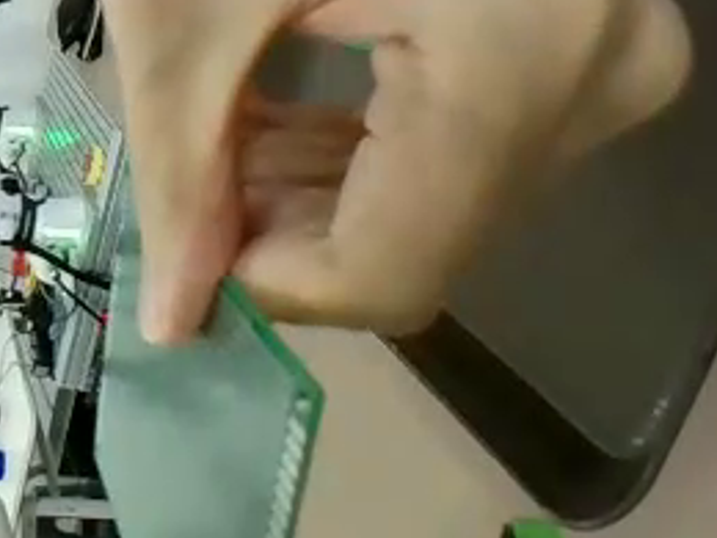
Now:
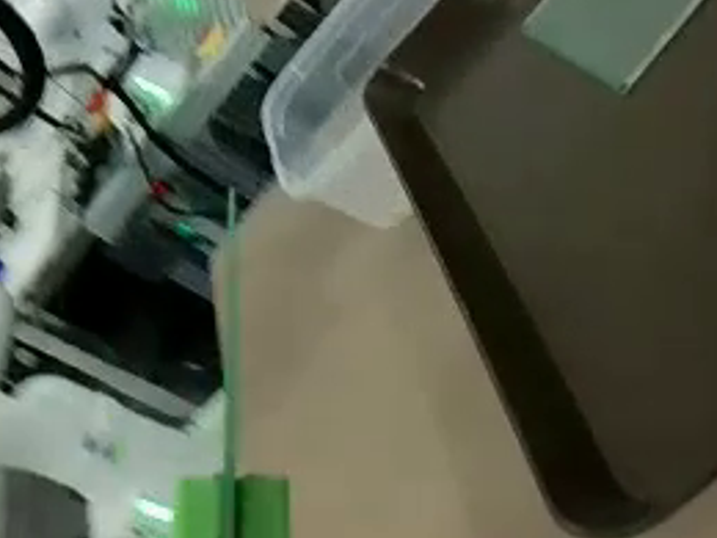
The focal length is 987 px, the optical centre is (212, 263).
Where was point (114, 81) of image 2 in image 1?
[23, 241]
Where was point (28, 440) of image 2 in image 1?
out of view
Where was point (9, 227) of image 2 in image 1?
out of view
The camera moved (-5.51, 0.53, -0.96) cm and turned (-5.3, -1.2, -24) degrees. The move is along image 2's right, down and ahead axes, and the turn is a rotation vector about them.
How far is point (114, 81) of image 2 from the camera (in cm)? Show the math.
Match in image 1: (23, 241)
Lens distortion: small
Corrected for the turn = (23, 241) rotated by (5.3, 1.2, 24) degrees = (86, 81)
Shift in x = 86 - 114 = -28 px
Pixels from centre = 86 - 212 = -126 px
Depth = (focal length * move right - pixels from centre * move ahead) / shift = (987 * (-5.51) - (-126) * (-0.96)) / (-28) = (-5438.37 - 120.96) / (-28) = -5559.33 / (-28) = 198.5 cm
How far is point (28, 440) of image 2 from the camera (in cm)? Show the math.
Match in image 1: out of view, so can't triangulate
Depth: about 101.1 cm
